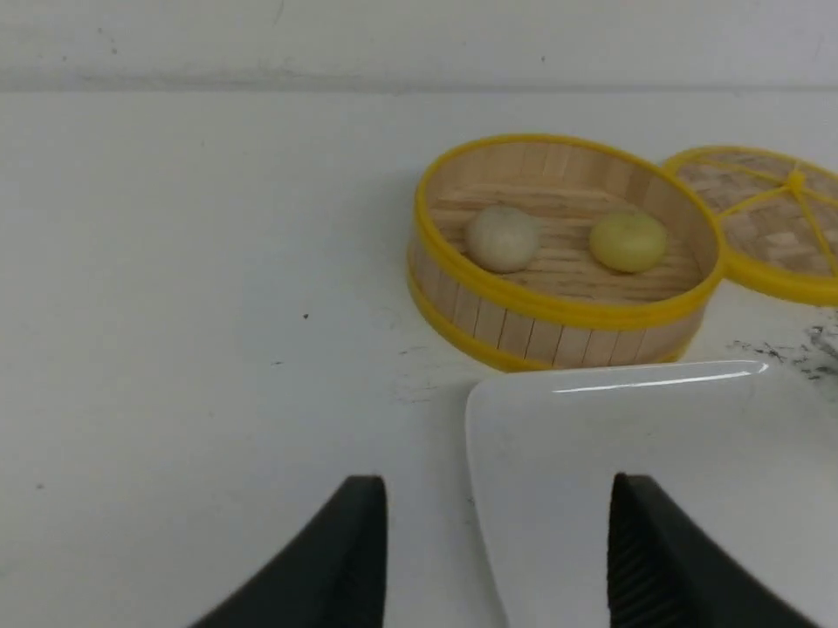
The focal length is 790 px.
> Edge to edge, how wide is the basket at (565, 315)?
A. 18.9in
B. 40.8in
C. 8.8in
C. 8.8in
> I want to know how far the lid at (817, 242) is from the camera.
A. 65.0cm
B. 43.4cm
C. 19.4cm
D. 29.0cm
A. 65.0cm
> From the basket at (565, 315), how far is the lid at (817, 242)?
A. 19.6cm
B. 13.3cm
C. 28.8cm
C. 28.8cm
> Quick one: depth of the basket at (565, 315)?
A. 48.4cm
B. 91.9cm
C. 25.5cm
A. 48.4cm
